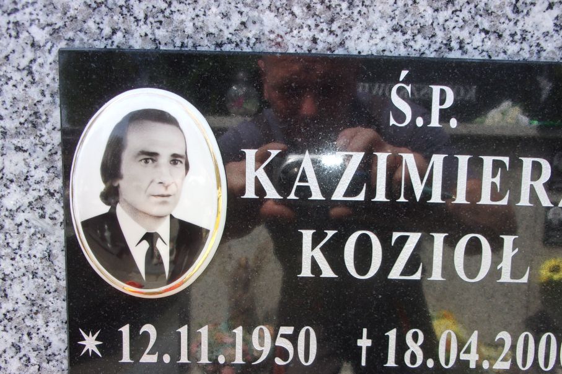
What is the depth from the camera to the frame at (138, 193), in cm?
28.2
